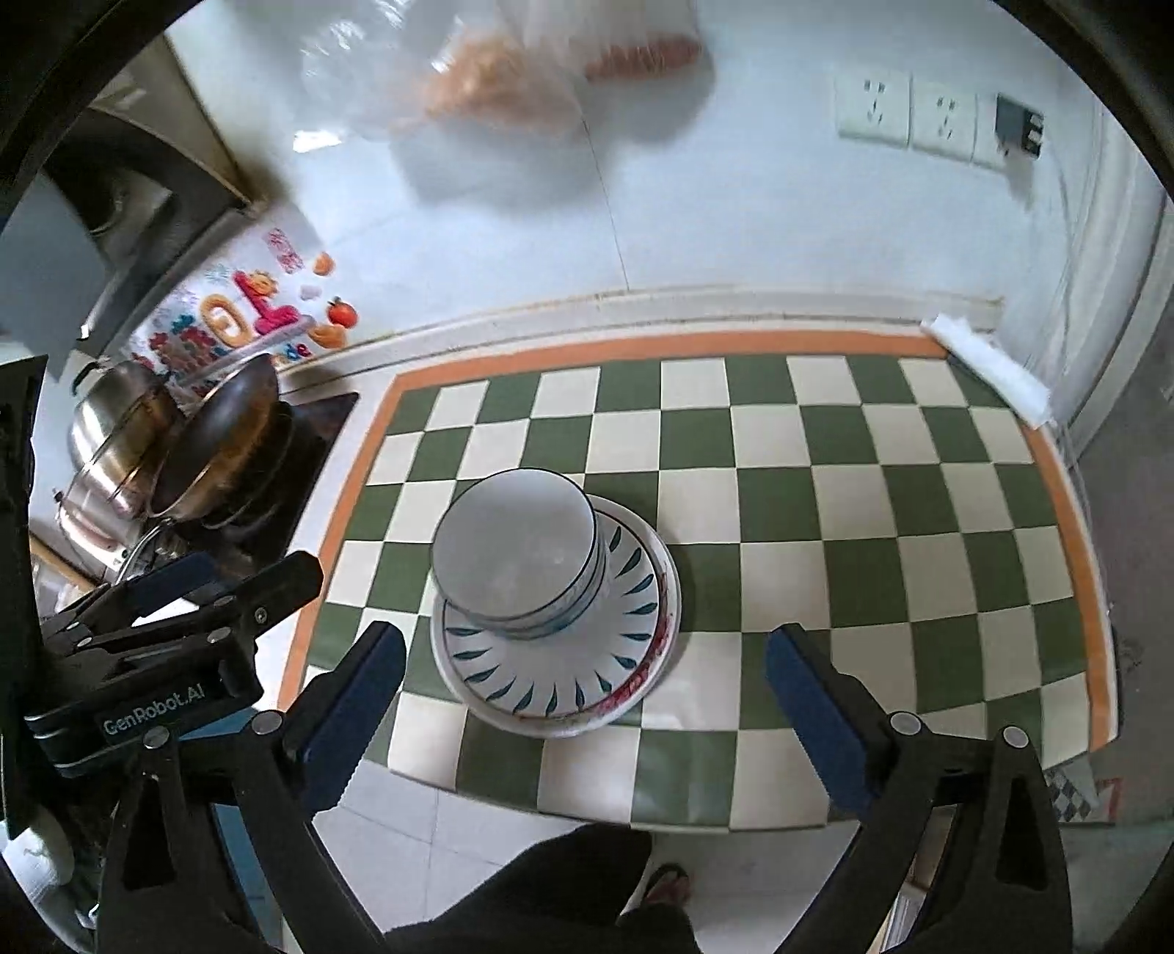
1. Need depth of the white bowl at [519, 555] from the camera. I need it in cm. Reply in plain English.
It's about 27.9 centimetres away.
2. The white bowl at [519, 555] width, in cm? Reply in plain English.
Maybe 10.7 centimetres.
